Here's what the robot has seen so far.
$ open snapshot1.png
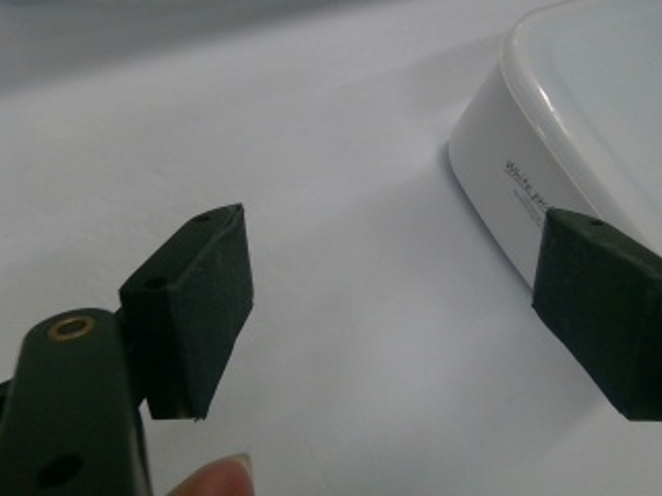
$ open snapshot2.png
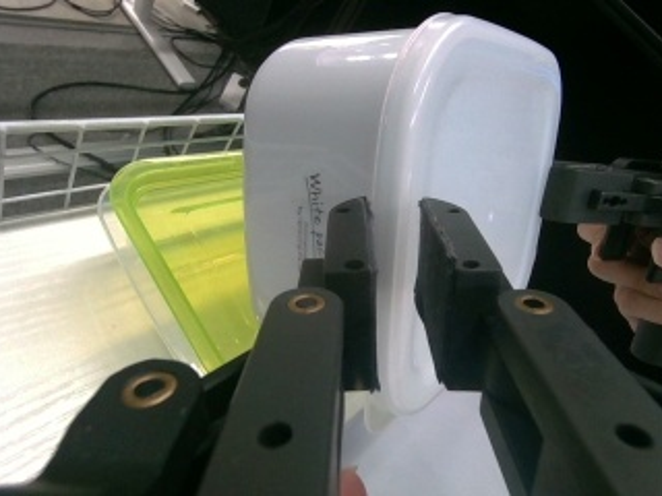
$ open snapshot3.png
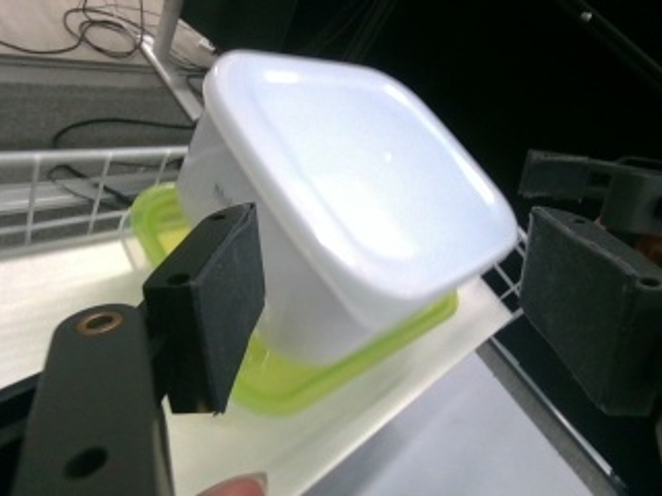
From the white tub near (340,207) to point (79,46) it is 180cm.
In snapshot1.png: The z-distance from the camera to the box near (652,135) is 14cm.
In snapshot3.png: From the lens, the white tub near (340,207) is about 15cm away.
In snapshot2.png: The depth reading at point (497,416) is 8cm.
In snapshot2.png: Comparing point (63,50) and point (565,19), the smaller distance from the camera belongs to point (565,19).
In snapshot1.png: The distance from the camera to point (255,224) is 17cm.
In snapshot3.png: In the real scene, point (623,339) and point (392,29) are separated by 138cm, point to point.
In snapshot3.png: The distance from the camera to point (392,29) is 128cm.
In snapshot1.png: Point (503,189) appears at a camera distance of 17cm.
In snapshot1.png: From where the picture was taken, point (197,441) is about 14cm away.
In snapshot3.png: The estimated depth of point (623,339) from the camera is 7cm.
